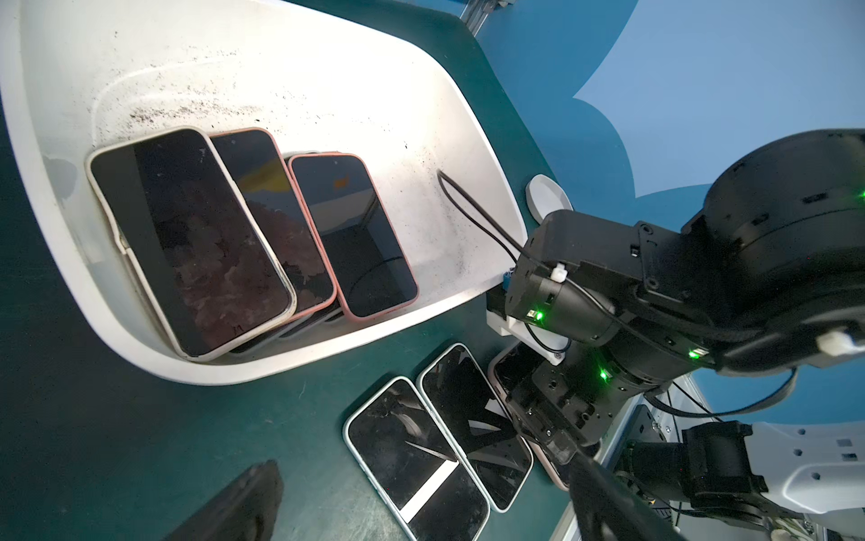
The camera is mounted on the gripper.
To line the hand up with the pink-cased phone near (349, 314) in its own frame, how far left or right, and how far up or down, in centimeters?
The gripper should go 6.0 cm left and 3.4 cm down.

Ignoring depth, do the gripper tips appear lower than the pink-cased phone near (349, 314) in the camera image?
Yes.

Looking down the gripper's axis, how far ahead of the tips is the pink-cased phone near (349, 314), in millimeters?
Close to 142 mm.

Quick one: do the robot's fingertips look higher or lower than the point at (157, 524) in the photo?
In the photo, the robot's fingertips appear higher than the point at (157, 524).

